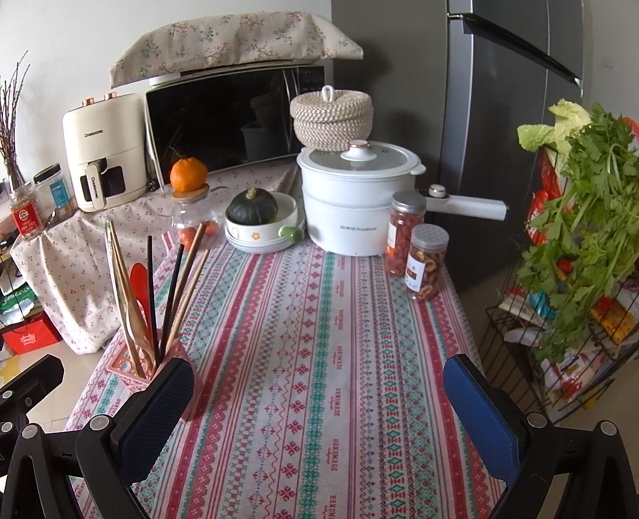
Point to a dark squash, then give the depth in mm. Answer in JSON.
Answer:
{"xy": [253, 207], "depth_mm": 567}

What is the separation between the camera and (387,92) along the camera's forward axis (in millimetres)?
731

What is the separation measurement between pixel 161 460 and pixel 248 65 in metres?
0.791

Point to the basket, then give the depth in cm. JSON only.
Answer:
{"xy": [136, 369], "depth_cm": 27.9}

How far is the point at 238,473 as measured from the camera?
264 millimetres

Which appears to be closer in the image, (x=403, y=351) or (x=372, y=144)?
(x=403, y=351)

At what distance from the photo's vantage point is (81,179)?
55.7cm

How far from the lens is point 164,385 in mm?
81

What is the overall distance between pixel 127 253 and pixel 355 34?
99.1cm

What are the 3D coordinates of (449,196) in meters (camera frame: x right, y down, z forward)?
(0.272, -0.152, 0.562)

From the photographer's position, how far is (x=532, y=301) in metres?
0.431

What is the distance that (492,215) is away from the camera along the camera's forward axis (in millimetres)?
545

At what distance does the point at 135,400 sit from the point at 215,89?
70.5cm

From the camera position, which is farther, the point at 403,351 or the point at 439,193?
the point at 439,193

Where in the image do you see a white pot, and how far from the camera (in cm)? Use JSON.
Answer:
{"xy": [356, 212], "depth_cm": 50.9}

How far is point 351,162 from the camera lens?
52.2 cm

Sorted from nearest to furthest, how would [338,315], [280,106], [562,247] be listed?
1. [562,247]
2. [338,315]
3. [280,106]

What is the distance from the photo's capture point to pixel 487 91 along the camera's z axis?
0.514 m

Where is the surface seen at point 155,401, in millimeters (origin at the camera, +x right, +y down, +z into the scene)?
(-51, 41, 74)

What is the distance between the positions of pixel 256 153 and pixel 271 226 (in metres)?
0.285
